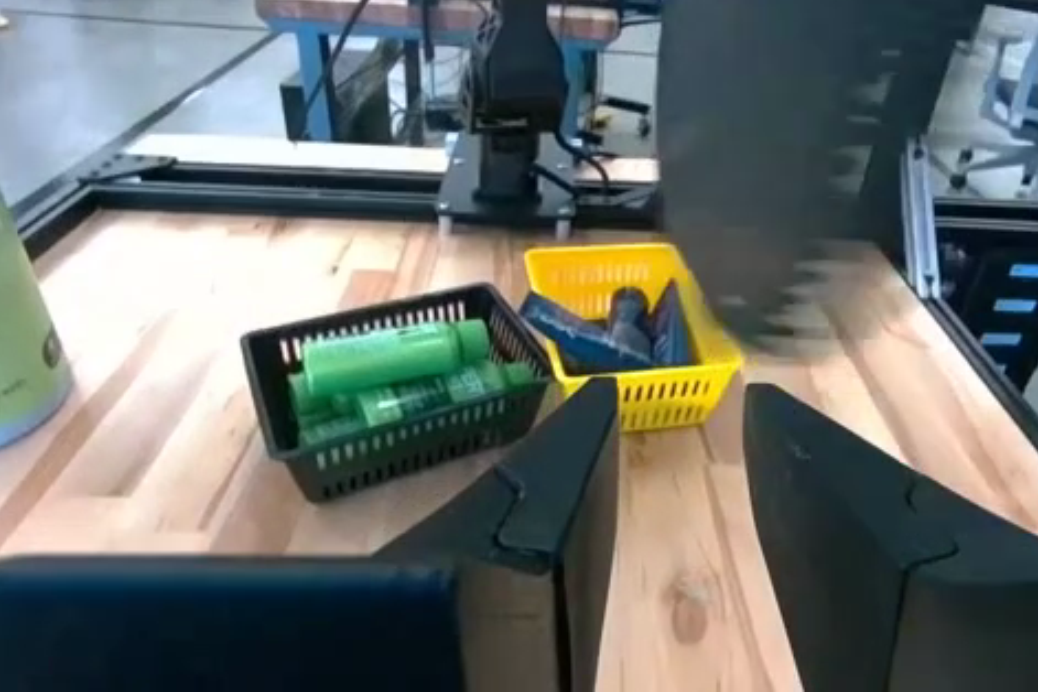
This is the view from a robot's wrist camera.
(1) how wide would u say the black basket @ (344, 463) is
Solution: 6.0 inches.
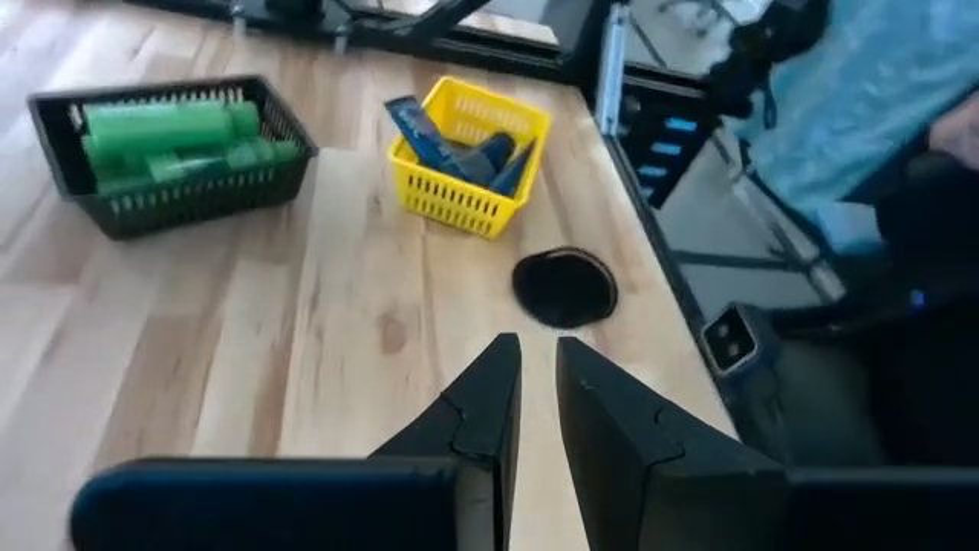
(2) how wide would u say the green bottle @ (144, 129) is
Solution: 1.2 inches.
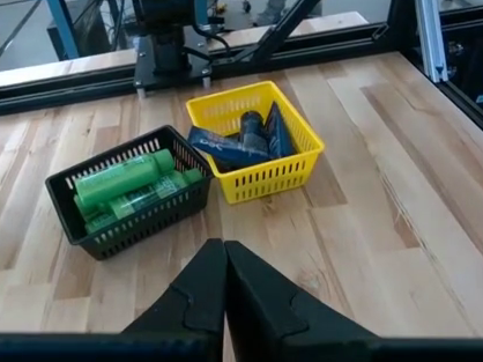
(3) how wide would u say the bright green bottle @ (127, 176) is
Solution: 1.1 inches.
